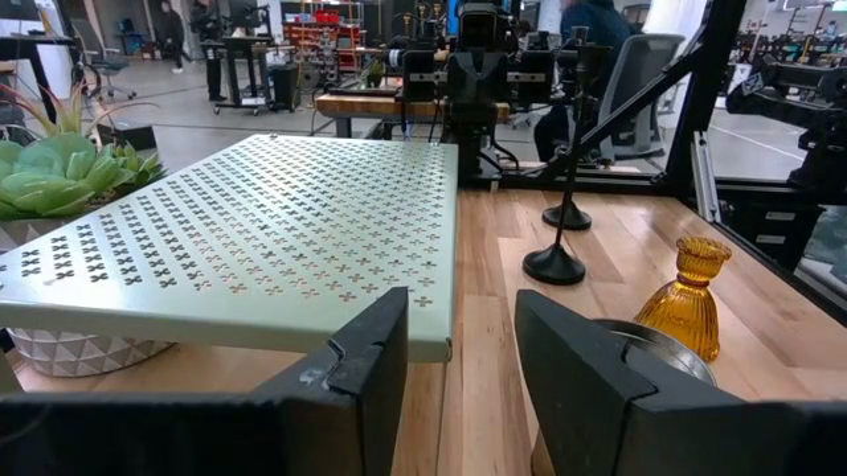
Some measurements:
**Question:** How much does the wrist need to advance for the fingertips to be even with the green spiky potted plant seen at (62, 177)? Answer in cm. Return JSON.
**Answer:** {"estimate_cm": 18.4}

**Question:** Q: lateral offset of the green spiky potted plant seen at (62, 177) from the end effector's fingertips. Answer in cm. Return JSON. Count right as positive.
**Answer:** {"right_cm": -25.4}

